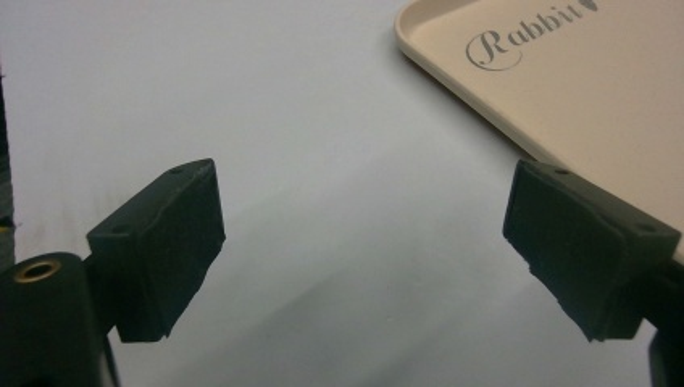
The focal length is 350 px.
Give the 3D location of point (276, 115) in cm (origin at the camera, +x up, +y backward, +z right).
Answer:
(4.0, -17.8, -3.3)

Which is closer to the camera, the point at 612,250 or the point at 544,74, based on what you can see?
the point at 612,250

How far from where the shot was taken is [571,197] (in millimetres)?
76

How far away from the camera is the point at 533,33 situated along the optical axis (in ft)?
0.65

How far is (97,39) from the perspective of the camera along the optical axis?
227 mm

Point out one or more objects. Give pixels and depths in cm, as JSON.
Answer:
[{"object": "large beige tray", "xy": [581, 89], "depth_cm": 17.0}]

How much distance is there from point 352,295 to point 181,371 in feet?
0.20

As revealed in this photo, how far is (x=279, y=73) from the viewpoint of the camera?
19.6cm

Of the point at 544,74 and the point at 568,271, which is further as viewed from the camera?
the point at 544,74

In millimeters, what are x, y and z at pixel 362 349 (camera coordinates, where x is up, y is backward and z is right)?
(-51, -114, 6)

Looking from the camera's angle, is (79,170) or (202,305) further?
(79,170)

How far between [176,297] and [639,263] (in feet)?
0.30

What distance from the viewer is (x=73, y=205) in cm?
15.3

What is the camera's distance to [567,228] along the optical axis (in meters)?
0.08

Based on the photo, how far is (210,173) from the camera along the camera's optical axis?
9.3 cm

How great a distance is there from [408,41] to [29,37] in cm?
24.8

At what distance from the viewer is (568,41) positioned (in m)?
0.19

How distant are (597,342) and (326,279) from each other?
90 millimetres
